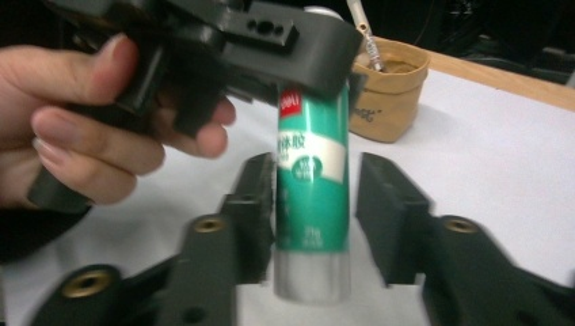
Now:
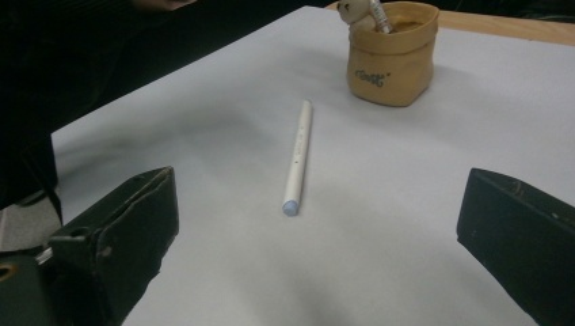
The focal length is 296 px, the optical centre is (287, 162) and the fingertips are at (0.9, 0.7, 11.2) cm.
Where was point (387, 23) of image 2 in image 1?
[379, 60]
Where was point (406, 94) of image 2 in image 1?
[392, 131]
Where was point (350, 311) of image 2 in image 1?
out of view
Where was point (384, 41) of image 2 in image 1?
[379, 79]
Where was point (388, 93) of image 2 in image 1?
[377, 128]
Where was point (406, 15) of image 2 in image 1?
[396, 54]
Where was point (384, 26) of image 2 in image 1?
[376, 63]
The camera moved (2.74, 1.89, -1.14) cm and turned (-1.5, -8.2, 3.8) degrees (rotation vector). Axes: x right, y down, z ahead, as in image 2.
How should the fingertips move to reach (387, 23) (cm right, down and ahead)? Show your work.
Match in image 1: (379, 60)
Lens distortion: small
Corrected for the turn = (379, 60) rotated by (1.5, 8.2, -3.8) degrees = (421, 37)
Shift in x = 421 - 387 = 34 px
Pixels from centre = 421 - 287 = 134 px
Depth = (focal length · move right - pixels from centre · move ahead) / shift = (296 · 2.74 - 134 · (-1.14)) / 34 = (811.04 - (-152.76)) / 34 = 963.8 / 34 = 28.3 cm
Right of the camera = (x - centre x) · depth / focal length = (387 - 287) · 28.3 / 296 = 9.6 cm
Down from the camera = (y - centre y) · depth / focal length = (23 - 162) · 28.3 / 296 = -13.3 cm
From the fingertips = (right, down, depth) - fingertips = (9.6, -13.3, 28.3) - (0.9, 0.7, 11.2) = (8.7, -14.0, 17.1) cm
Would closing now pinch that exact spot? no
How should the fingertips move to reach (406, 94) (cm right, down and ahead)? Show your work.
Match in image 1: (392, 131)
Lens distortion: small
Corrected for the turn = (392, 131) rotated by (1.5, 8.2, -3.8) degrees = (440, 112)
Shift in x = 440 - 406 = 34 px
Pixels from centre = 440 - 287 = 153 px
Depth = (focal length · move right - pixels from centre · move ahead) / shift = (296 · 2.74 - 153 · (-1.14)) / 34 = (811.04 - (-174.42)) / 34 = 985.46 / 34 = 29.0 cm
Right of the camera = (x - centre x) · depth / focal length = (406 - 287) · 29.0 / 296 = 11.7 cm
Down from the camera = (y - centre y) · depth / focal length = (94 - 162) · 29.0 / 296 = -6.7 cm
From the fingertips = (right, down, depth) - fingertips = (11.7, -6.7, 29.0) - (0.9, 0.7, 11.2) = (10.8, -7.4, 17.8) cm
Would closing now pinch that exact spot? no
